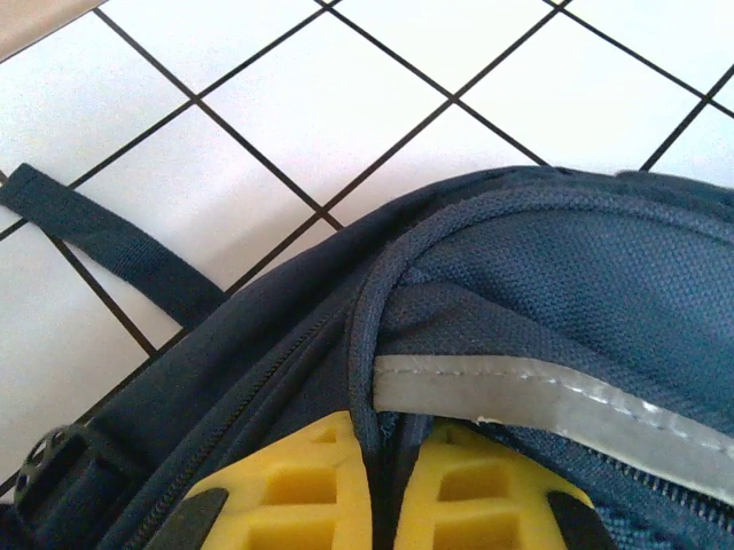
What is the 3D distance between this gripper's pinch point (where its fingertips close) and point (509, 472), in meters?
0.032

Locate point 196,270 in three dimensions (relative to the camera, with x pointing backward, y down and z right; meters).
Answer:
(-0.209, -0.003, -0.078)

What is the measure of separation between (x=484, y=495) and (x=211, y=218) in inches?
7.37

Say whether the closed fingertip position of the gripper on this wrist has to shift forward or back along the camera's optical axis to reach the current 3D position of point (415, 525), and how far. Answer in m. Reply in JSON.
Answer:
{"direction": "back", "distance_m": 0.036}

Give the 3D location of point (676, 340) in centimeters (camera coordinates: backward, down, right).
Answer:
(-8.6, 1.2, 6.0)

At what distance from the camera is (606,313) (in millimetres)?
85

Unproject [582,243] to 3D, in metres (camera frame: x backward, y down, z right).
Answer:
(-0.087, -0.007, 0.042)

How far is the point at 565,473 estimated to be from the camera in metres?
0.073

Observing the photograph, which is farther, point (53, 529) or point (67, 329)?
point (67, 329)

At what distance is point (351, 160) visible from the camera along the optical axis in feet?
0.765

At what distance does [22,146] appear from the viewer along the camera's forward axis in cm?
23.4

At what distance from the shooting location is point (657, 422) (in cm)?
7.1

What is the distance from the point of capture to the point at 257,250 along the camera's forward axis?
215mm

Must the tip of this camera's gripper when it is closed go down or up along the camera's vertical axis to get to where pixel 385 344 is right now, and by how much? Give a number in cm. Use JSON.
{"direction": "up", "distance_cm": 2.2}

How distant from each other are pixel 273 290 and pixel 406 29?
18.2 centimetres

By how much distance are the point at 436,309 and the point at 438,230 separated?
0.64 inches

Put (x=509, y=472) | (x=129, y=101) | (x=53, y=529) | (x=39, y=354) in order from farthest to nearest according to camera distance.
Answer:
(x=129, y=101), (x=39, y=354), (x=53, y=529), (x=509, y=472)

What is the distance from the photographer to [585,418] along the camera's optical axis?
71 millimetres

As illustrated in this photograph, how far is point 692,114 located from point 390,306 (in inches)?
10.05

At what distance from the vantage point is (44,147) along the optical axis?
0.234 meters

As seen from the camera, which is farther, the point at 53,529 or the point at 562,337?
the point at 53,529

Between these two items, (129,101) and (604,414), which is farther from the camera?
(129,101)

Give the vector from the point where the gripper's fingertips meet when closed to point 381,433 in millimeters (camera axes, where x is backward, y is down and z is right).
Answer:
(11, -6, 2)

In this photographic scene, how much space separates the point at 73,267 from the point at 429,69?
0.212 m

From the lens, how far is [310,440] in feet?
0.264

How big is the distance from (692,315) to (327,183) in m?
0.173

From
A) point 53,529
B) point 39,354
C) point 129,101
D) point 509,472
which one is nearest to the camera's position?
point 509,472
